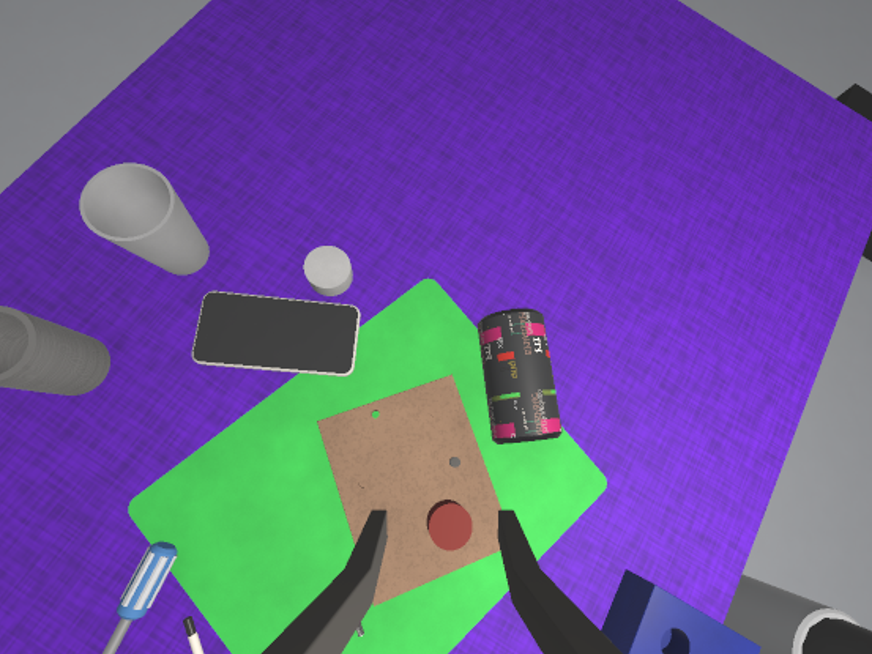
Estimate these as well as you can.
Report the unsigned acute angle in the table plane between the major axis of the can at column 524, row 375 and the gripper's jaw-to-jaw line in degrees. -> around 83°
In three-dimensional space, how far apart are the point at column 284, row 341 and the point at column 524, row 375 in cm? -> around 23.4 cm
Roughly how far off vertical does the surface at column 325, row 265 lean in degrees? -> around 90°
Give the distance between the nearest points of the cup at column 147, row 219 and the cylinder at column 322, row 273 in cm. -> around 9.7 cm
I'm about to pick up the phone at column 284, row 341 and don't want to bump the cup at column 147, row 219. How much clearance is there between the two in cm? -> around 2.8 cm
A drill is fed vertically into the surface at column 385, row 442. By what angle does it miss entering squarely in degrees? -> around 0°
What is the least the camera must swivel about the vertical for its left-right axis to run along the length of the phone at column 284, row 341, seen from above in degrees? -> around 4°
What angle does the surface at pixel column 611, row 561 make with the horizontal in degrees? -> around 0°
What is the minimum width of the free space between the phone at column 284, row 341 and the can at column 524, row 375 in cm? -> around 12.0 cm
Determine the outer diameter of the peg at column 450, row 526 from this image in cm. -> around 3.9 cm
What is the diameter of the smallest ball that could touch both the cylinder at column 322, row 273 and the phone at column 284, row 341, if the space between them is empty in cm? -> around 0.9 cm
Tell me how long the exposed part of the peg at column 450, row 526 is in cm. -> around 2.7 cm
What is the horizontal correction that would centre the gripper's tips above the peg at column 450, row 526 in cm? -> around 5.8 cm
